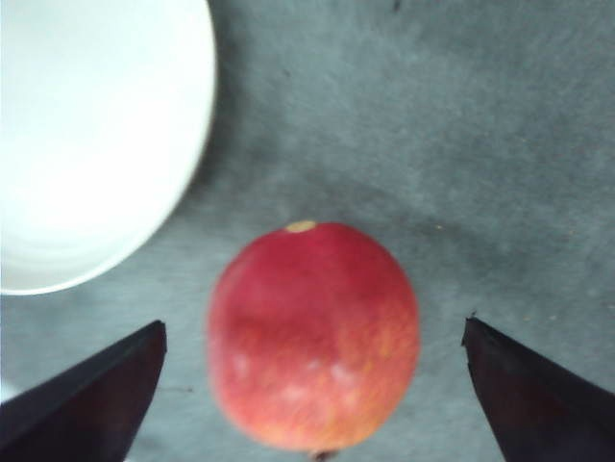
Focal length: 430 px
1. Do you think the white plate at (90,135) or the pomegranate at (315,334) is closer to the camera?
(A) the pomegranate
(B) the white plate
A
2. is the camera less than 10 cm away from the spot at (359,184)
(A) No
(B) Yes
A
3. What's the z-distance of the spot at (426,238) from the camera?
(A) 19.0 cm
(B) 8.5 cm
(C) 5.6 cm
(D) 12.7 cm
A
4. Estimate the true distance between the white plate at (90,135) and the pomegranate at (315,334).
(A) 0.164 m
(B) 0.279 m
A
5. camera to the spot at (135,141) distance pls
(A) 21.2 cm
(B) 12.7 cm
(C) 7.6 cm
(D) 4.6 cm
A
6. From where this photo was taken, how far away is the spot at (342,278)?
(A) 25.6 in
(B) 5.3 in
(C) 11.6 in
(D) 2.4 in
B
